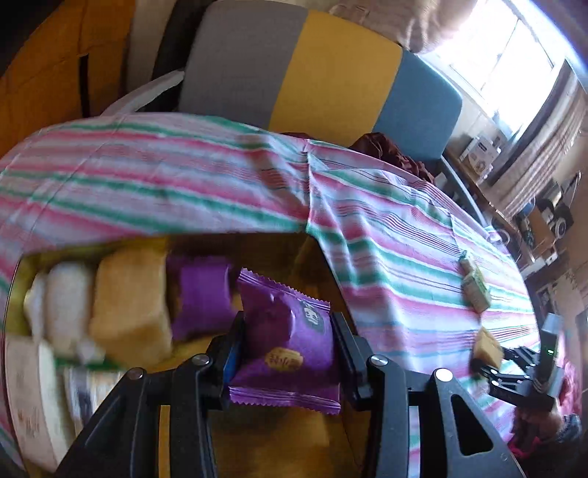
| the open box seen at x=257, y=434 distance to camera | 0.128 m |
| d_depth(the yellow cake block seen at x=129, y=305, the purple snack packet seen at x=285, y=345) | 0.031 m |
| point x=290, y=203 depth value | 0.258 m |
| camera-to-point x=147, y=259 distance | 0.139 m |
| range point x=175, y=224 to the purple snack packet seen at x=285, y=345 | 0.180 m |
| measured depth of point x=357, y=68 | 0.564 m |
